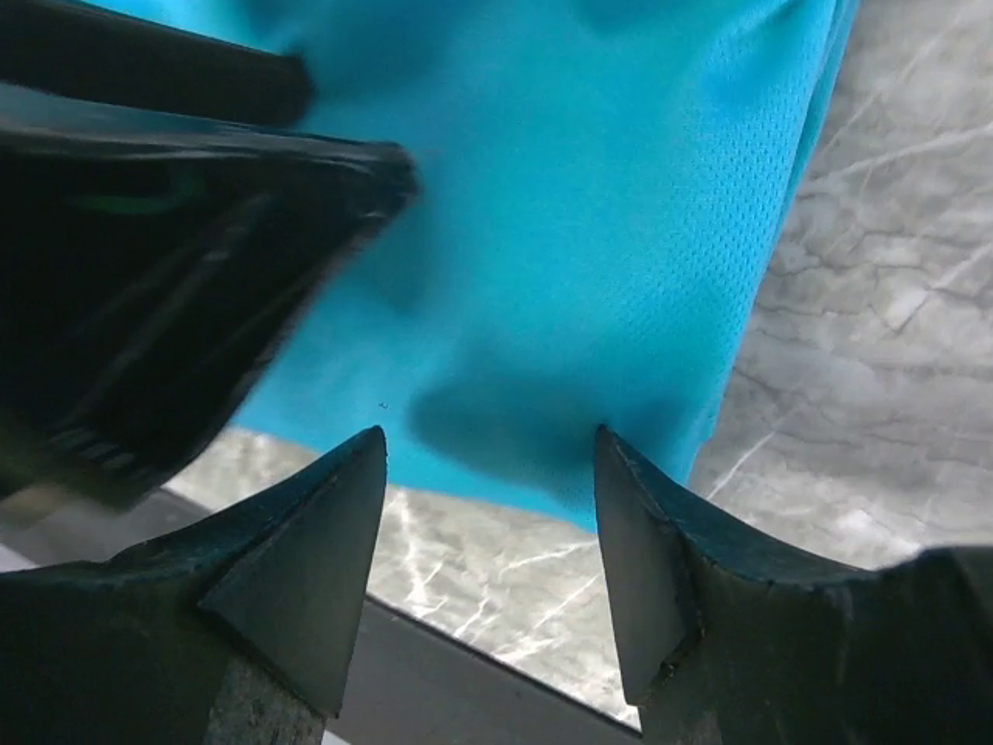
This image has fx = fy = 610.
Checking: how far is the teal cloth located at (612,148) from my camera right now, in mm? Roughly is fine. Reply in plain English. Somewhere near 129 millimeters.
does the gripper need to shift right to line up with the teal cloth located at (612,148)
Write 1 for yes and 0 for no. 1
